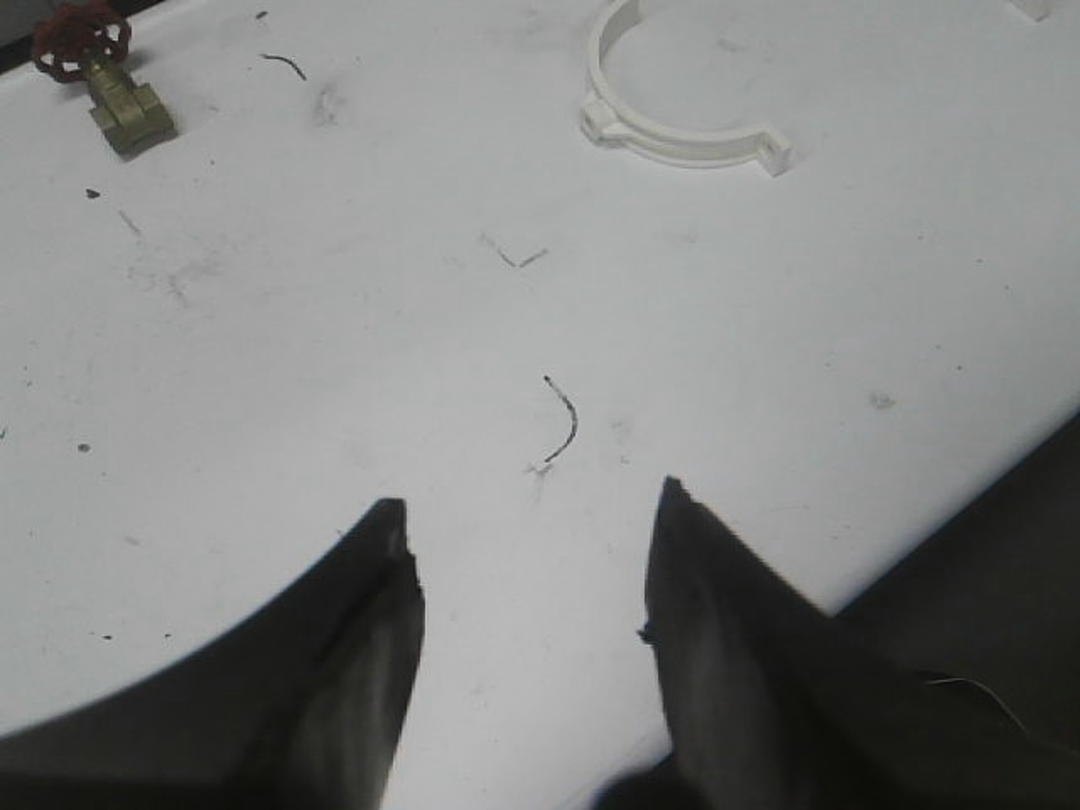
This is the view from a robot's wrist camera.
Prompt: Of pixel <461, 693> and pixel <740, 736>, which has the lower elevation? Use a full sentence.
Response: Of pixel <461, 693> and pixel <740, 736>, pixel <461, 693> is lower.

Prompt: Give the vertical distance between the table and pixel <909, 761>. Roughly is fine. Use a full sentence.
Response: Measured up from the table, pixel <909, 761> is at 0.27 metres.

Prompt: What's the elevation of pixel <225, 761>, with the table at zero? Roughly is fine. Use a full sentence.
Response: Pixel <225, 761> is 0.27 metres above the table.

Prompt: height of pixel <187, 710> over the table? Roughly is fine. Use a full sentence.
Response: Relative to the table, the height of pixel <187, 710> is 0.27 metres.

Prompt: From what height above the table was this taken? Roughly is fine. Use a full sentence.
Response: The camera is 0.34 metres above the table.

